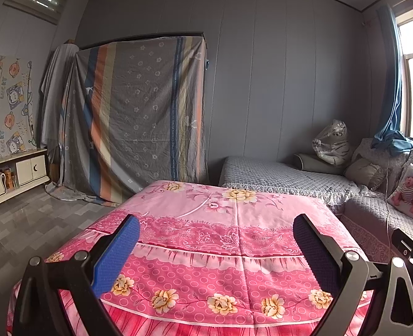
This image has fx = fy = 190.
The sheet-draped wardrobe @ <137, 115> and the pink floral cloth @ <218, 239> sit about 146 cm from each other.
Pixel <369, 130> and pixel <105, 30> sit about 383 cm from each other.
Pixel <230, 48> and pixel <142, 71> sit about 103 cm from each other.
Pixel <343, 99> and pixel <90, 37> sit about 354 cm from each other.
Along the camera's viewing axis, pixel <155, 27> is 181 cm out.
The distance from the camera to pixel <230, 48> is 183 cm.
